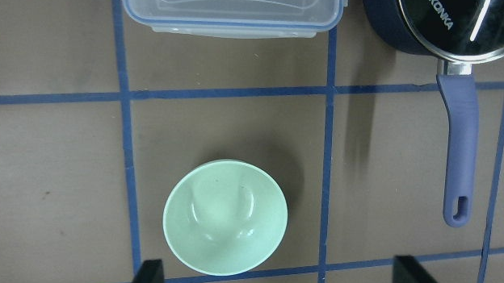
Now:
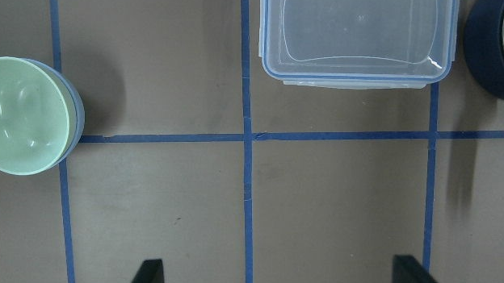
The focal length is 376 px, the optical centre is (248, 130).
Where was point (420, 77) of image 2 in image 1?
[309, 24]
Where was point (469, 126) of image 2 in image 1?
[367, 81]
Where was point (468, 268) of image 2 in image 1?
[365, 226]
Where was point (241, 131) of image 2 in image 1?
[117, 89]
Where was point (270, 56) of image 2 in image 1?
out of view
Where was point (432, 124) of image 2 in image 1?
[330, 78]
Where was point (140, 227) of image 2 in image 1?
[1, 206]
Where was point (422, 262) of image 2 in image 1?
[319, 223]
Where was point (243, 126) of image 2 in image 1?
[118, 83]
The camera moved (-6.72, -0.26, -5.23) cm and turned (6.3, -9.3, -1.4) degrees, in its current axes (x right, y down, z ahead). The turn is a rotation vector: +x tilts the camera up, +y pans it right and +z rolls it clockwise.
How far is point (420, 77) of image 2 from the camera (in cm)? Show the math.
In image 1: (309, 24)
Lens distortion: small
Without the rotation = (309, 24) rotated by (-6.3, 9.3, 1.4) degrees = (374, 66)
Disparity in x = 374 − 420 = -46 px
Pixels from centre = 374 − 248 = 126 px
Depth = (focal length × move right − pixels from centre × move ahead) / disparity = (376 × (-6.72) − 126 × (-5.23)) / (-46) = (-2526.72 − (-658.98)) / (-46) = -1867.74 / (-46) = 40.6 cm
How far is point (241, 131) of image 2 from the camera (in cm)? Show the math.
In image 1: (117, 89)
Lens distortion: small
Without the rotation = (117, 89) rotated by (-6.3, 9.3, 1.4) degrees = (183, 129)
Disparity in x = 183 − 241 = -58 px
Pixels from centre = 183 − 248 = -65 px
Depth = (focal length × move right − pixels from centre × move ahead) / disparity = (376 × (-6.72) − (-65) × (-5.23)) / (-58) = (-2526.72 − 339.95) / (-58) = -2866.67 / (-58) = 49.4 cm
